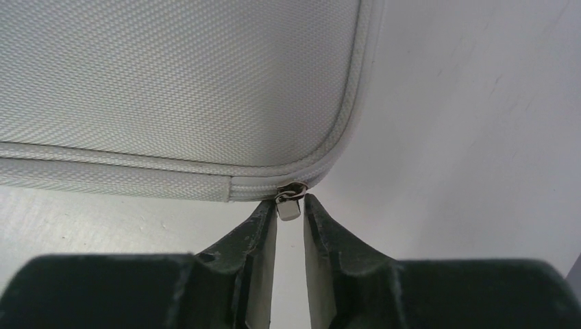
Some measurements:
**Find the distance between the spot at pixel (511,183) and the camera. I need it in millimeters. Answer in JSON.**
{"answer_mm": 293}

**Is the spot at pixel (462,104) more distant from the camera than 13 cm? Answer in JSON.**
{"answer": true}

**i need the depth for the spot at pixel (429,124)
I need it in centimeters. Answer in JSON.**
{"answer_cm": 24.8}

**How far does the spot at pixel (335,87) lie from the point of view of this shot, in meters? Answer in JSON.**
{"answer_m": 0.126}

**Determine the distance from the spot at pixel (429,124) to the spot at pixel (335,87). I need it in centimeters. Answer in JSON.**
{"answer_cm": 15.5}

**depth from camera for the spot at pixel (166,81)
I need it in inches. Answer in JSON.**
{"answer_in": 4.1}

